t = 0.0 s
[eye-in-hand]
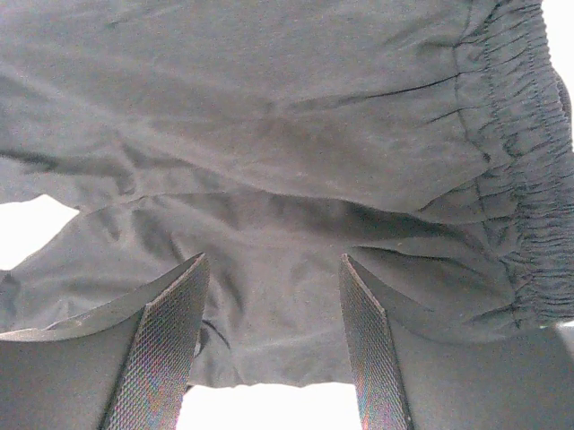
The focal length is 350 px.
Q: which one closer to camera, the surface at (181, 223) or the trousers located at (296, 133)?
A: the trousers located at (296, 133)
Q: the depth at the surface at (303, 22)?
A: ~0.216 meters
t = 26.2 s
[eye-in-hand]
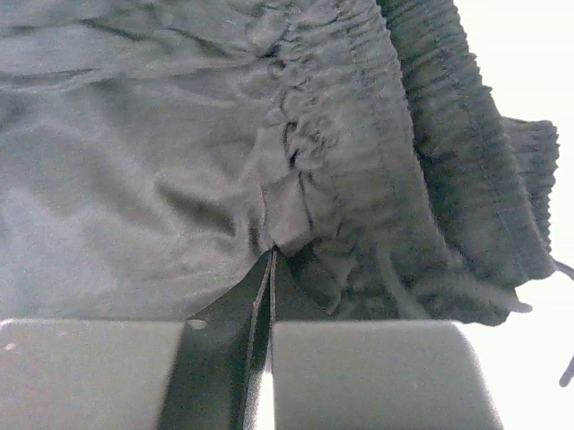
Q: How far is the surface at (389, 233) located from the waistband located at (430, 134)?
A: ~0.040 meters
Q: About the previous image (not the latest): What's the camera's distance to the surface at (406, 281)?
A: ~0.240 meters
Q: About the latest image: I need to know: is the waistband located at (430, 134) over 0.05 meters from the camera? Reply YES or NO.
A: YES
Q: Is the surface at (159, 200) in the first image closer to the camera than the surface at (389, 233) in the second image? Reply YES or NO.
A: NO
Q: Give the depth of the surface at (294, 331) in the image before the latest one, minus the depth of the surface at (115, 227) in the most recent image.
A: 0.143 meters
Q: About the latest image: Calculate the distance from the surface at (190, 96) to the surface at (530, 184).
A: ~0.140 meters
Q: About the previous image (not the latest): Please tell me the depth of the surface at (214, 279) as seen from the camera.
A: ~0.311 meters
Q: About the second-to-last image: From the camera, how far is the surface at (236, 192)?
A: ~0.277 meters
